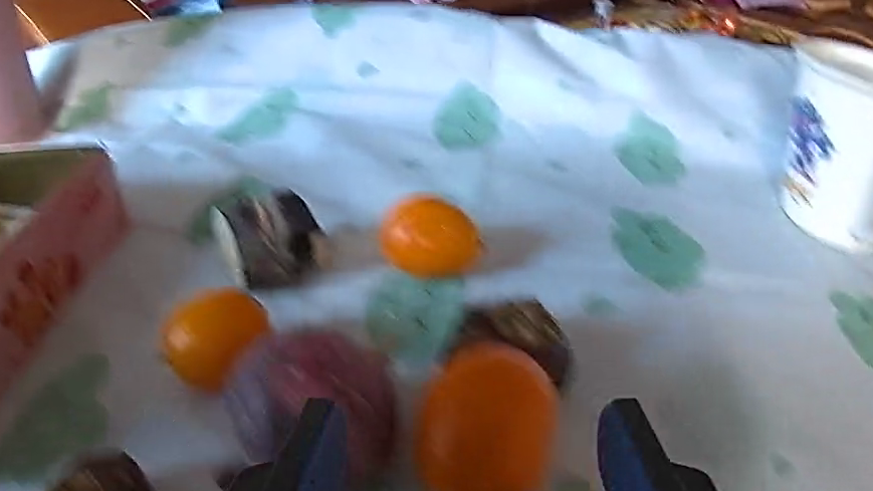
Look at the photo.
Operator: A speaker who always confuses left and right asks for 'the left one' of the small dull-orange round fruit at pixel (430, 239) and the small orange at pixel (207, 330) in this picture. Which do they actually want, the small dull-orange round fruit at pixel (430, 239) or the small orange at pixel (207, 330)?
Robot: The small dull-orange round fruit.
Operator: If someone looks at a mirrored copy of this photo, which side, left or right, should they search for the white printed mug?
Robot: Left.
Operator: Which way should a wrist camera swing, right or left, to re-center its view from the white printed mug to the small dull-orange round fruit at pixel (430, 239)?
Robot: Left.
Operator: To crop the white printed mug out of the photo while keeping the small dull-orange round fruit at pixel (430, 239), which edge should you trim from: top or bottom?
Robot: Top.
